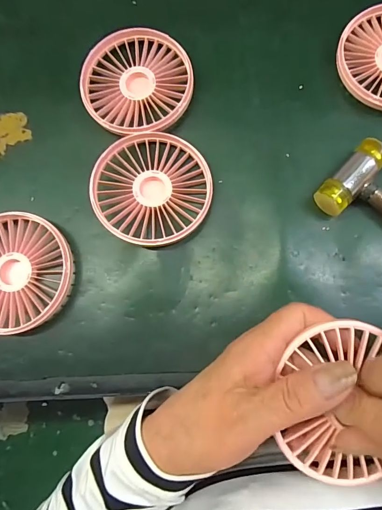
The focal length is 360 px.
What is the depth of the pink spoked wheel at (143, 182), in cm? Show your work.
Edges: (89, 189), (212, 189)
Real size ≈ 9.5 cm
Size in pixels = 212 - 89 = 123 px
Depth = focal length × real size / size in pixels = 360 × 9.5 / 123 = 27.8 cm
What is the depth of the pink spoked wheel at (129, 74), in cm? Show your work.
Edges: (79, 81), (193, 81)
Real size ≈ 9.3 cm
Size in pixels = 193 - 79 = 114 px
Depth = focal length × real size / size in pixels = 360 × 9.3 / 114 = 29.4 cm
